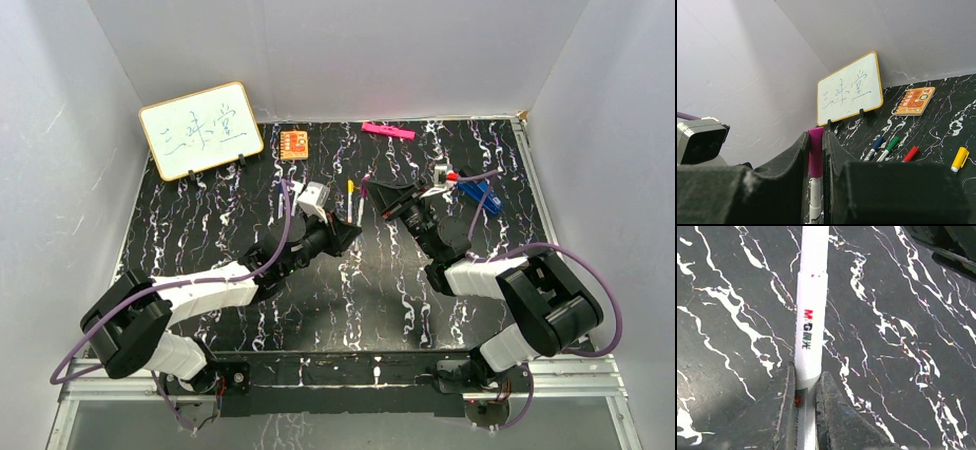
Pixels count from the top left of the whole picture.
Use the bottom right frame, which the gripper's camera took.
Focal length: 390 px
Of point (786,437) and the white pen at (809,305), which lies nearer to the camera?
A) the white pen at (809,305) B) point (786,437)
B
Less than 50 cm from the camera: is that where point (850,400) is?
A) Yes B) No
A
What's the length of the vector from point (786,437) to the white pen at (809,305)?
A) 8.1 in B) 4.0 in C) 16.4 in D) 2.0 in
D
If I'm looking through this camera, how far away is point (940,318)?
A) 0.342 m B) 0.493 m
B
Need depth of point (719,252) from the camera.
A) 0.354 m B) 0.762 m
A
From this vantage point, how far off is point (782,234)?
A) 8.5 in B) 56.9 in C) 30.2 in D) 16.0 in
D
